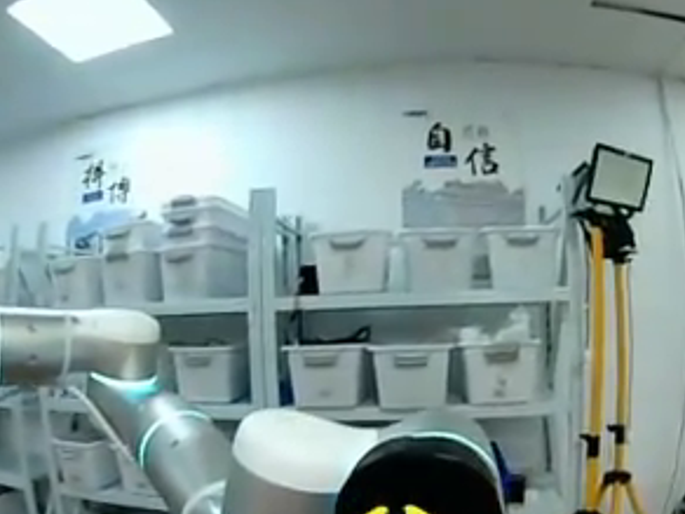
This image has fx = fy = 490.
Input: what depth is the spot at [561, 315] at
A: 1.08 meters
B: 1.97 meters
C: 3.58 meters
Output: B
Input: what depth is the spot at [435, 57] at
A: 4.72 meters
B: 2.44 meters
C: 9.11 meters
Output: B
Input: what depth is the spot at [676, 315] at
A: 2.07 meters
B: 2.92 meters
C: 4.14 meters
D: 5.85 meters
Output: A
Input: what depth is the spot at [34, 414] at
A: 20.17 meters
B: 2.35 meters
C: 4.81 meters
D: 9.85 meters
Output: B
